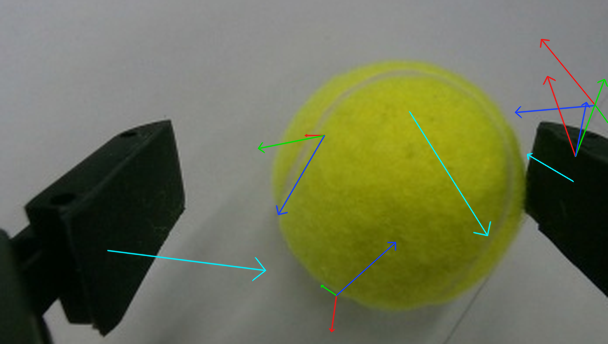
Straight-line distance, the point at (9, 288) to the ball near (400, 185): 6.5 cm.
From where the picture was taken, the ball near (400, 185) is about 7.7 cm away.
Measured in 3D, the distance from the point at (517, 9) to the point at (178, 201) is 18.9 cm.
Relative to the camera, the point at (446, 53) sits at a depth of 16.9 cm.
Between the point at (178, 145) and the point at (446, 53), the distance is 12.2 cm.
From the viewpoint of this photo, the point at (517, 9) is 18.5 cm away.
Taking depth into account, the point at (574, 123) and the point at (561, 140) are 10.7 cm apart.
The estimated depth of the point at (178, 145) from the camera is 14.1 cm.
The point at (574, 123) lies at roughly 16.1 cm from the camera.
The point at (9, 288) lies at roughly 5.2 cm from the camera.
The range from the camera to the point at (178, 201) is 9.4 cm.
